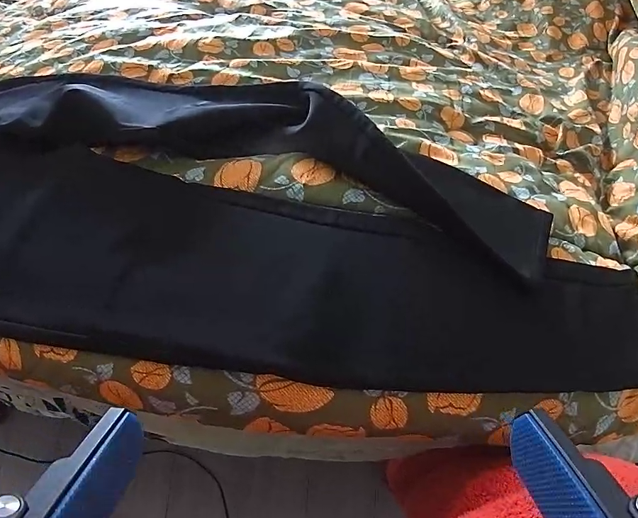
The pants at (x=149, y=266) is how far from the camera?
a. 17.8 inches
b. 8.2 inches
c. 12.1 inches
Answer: c.
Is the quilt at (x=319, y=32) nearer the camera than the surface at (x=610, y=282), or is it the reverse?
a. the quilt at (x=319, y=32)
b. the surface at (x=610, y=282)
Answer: b.
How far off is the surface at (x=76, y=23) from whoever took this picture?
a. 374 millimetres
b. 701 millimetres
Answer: b.
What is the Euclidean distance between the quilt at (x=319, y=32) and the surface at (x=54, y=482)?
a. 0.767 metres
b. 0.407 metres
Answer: a.
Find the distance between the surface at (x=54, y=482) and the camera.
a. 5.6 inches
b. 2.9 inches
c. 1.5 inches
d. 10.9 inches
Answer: b.
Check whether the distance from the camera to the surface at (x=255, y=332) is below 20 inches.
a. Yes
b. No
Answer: a.
